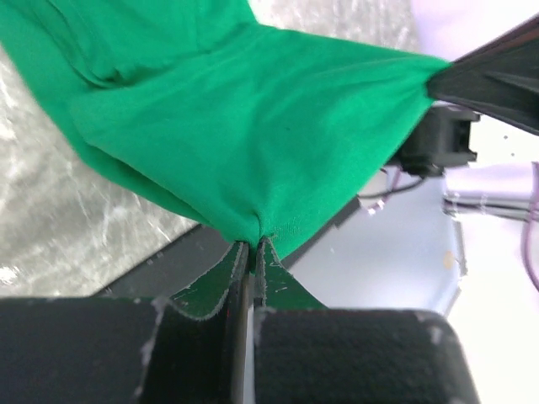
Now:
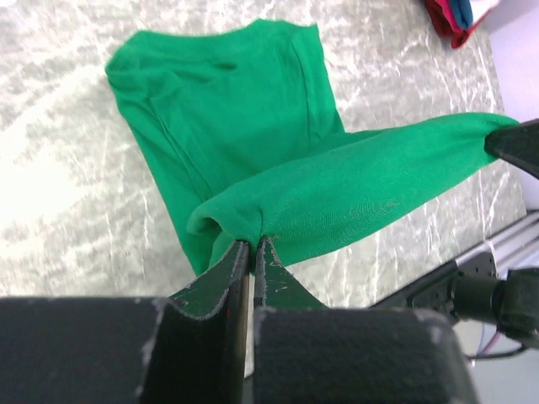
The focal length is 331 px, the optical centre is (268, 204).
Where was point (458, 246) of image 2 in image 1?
hidden
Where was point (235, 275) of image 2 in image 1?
on the gripper
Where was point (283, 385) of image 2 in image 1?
on the gripper
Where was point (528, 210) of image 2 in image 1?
hidden
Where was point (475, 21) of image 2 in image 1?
out of view
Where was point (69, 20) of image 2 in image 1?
out of view
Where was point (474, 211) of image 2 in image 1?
hidden
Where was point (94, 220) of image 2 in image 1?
out of view
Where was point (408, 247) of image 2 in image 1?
hidden
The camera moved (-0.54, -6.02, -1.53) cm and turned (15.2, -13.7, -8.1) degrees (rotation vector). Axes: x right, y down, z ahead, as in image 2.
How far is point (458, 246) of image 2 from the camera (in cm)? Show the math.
Same point in image 1: hidden, so can't triangulate
Depth by eye ≈ 49.5 cm
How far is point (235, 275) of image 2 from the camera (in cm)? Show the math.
Same point in image 1: it moves with the camera, so can't triangulate
Depth by eye ≈ 9.7 cm
